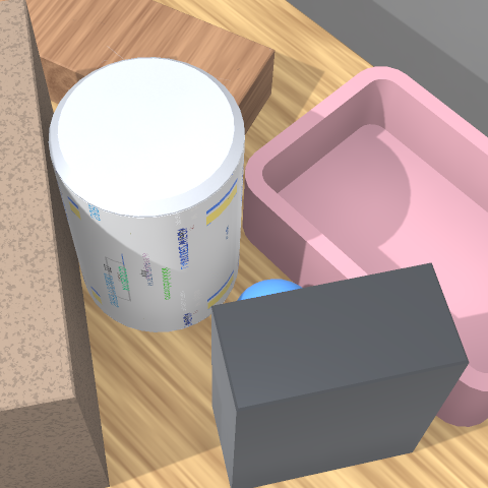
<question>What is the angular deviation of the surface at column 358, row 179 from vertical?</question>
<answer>90 degrees.</answer>
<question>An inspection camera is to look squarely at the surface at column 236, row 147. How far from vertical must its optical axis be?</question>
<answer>45 degrees.</answer>
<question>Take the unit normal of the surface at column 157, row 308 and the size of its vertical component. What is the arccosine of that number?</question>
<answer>90 degrees.</answer>
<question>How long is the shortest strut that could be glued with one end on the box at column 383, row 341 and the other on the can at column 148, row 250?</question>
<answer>3.8 centimeters.</answer>
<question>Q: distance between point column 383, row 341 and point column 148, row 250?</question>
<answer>9.8 centimeters.</answer>
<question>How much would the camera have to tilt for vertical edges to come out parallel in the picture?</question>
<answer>61 degrees.</answer>
